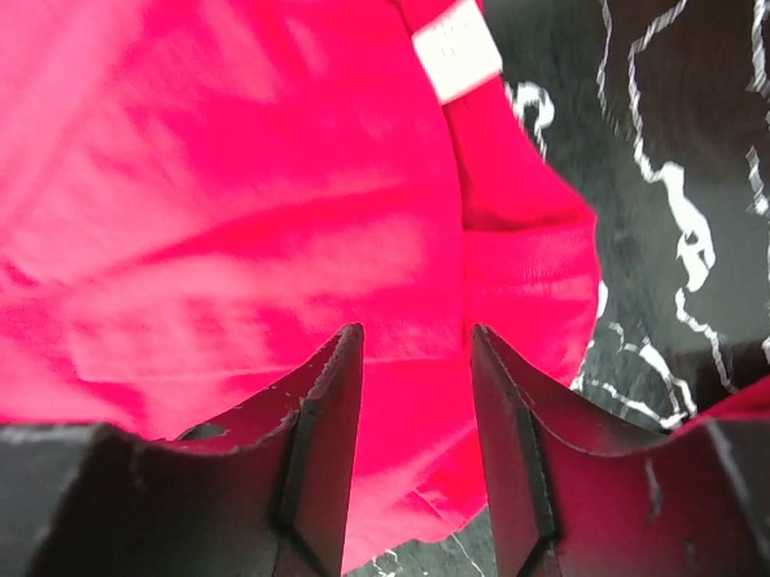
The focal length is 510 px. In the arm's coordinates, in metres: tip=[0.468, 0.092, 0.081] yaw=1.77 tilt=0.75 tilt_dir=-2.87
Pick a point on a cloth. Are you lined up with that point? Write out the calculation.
Cloth: at (240, 175)
Going straight down, the gripper lands at: (425, 302)
Offset right in the image ≈ -0.069 m
Offset up in the image ≈ 0.051 m
Image right, in the arm's axes = (cos(yaw), sin(yaw)) = (cos(1.77), sin(1.77)) = (-0.198, 0.980)
Image up, in the arm's axes = (-sin(yaw), cos(yaw)) = (-0.980, -0.198)
Move = offset right · image right + offset up · image up = -0.069 · (-0.198, 0.980) + 0.051 · (-0.980, -0.198) = (-0.036, -0.078) m
Target = tip + move = (0.468, 0.092) + (-0.036, -0.078) = (0.432, 0.014) m
Length of the move = √((-0.036)² + (-0.078)²) = 0.086 m
Lined up (within 0.02 m)? 0.086 ≥ 0.02, so no
